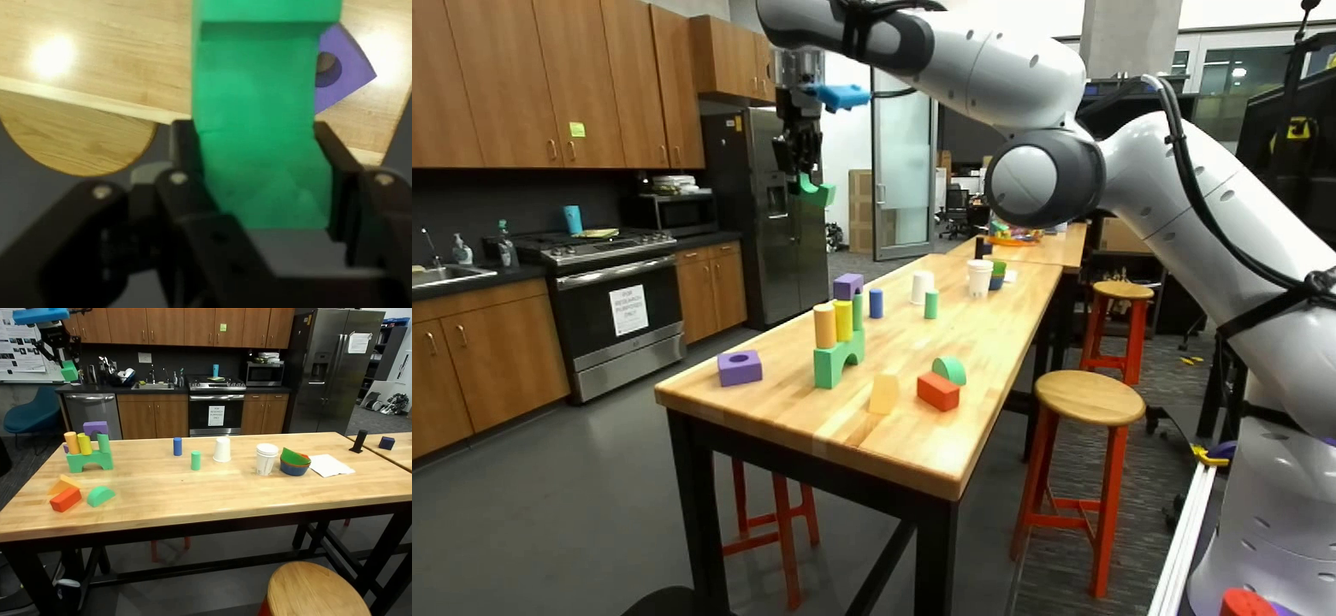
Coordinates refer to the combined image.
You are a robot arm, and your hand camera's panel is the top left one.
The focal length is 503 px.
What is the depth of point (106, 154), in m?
1.014
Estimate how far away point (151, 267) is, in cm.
12.1
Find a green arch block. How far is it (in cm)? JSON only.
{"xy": [267, 79], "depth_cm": 15.3}
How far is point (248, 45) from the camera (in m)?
0.152
